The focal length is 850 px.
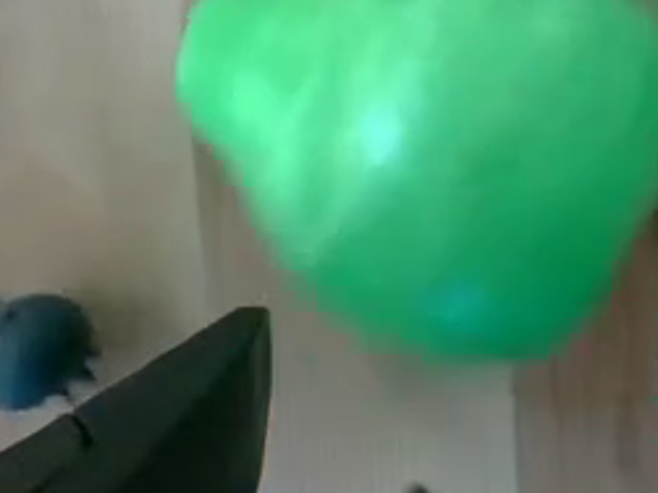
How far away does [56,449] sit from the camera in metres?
0.070

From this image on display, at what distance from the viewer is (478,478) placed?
0.128 meters

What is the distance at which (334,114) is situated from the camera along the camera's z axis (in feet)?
0.306

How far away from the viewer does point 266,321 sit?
105mm

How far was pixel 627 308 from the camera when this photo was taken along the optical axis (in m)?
0.124

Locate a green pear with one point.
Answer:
[441,142]

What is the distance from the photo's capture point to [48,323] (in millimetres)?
115

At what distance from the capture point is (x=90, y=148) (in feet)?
0.390

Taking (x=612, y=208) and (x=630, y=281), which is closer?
(x=612, y=208)

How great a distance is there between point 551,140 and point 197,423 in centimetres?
4.6

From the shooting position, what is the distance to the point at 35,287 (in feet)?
0.399

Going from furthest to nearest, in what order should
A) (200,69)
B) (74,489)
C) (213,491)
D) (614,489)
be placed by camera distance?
(614,489) > (200,69) > (213,491) > (74,489)

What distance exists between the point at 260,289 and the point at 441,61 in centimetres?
4.7

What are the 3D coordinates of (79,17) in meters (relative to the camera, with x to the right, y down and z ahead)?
(-0.033, -0.031, 0.116)

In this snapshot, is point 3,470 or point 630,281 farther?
point 630,281

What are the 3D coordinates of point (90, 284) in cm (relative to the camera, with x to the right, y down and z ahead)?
(-3.3, 0.5, 12.2)

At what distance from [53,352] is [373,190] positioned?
0.168 feet
